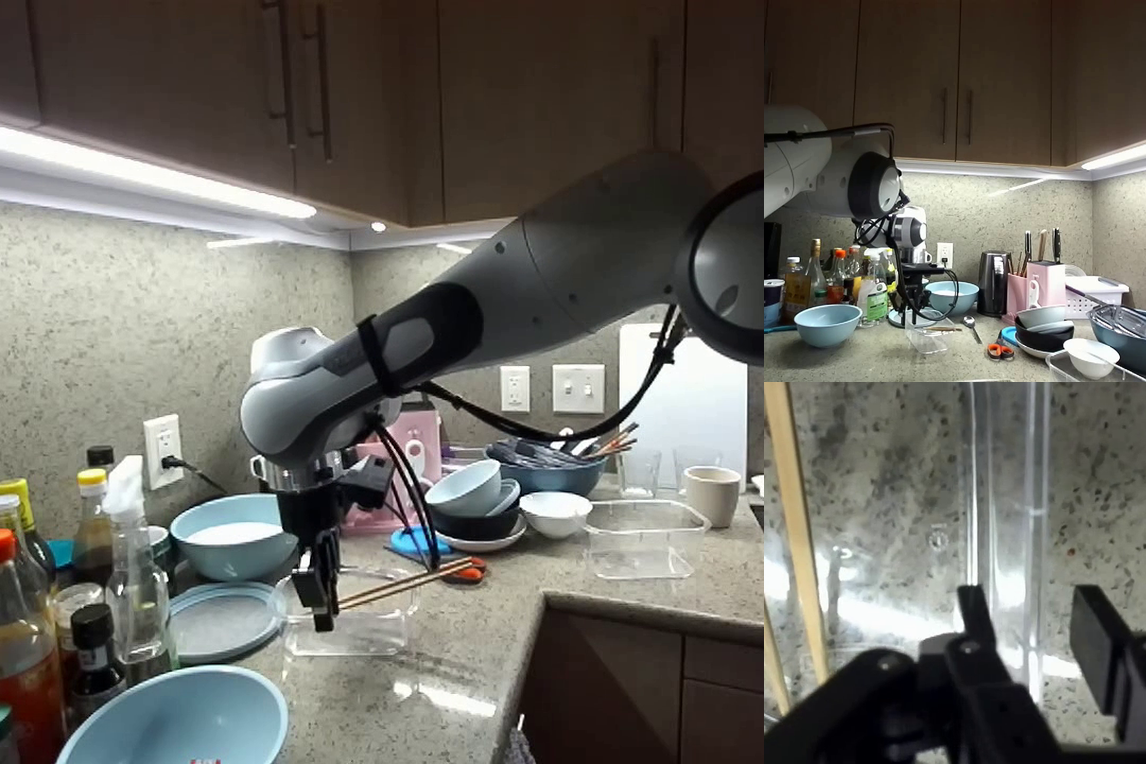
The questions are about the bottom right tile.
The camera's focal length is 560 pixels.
### depth check: the spot at pixel (894, 749) beyond the spot at pixel (1051, 467)? Reply YES or NO.
NO

### Report the depth value at the spot at pixel (933, 433). Write numbers in words.
twenty-one centimetres

### Depth reading at the spot at pixel (921, 443)? Write numbers in words.
twenty-one centimetres

